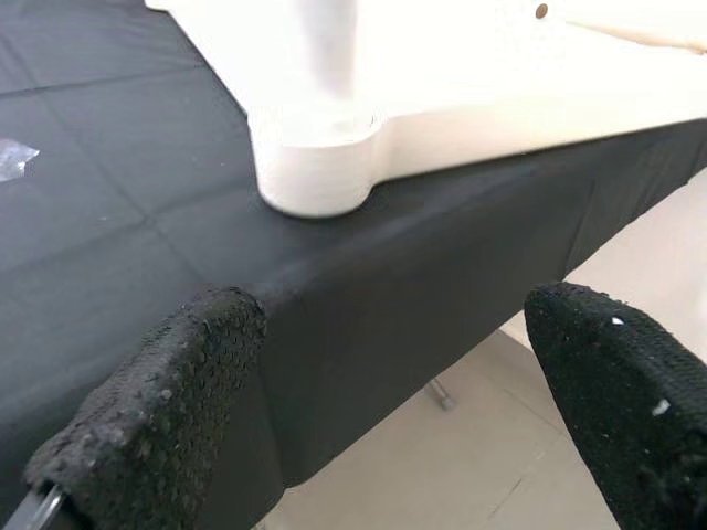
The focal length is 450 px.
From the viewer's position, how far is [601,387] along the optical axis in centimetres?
7.3

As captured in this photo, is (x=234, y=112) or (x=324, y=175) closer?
(x=324, y=175)

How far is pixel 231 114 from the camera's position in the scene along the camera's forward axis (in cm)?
30.3

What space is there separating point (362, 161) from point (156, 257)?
100 millimetres

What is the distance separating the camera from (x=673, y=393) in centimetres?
6.1

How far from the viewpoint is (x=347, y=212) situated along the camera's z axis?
0.224m

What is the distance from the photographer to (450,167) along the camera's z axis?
267mm

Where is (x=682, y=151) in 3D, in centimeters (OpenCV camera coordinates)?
(28.4, -9.8, 38.3)

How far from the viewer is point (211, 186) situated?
0.235 meters

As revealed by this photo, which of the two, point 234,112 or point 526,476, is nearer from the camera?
point 234,112

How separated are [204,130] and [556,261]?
0.259 meters

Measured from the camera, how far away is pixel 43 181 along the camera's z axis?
22.8 centimetres

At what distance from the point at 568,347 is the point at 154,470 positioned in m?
0.072

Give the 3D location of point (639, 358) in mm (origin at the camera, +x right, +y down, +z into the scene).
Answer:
(43, 14, 67)

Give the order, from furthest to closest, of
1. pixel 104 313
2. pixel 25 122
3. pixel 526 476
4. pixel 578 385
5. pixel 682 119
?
1. pixel 526 476
2. pixel 682 119
3. pixel 25 122
4. pixel 104 313
5. pixel 578 385

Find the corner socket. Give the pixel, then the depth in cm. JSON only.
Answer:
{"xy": [315, 155], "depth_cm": 18.9}

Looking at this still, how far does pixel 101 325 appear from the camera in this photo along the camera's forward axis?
0.534ft

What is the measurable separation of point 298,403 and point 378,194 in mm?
113
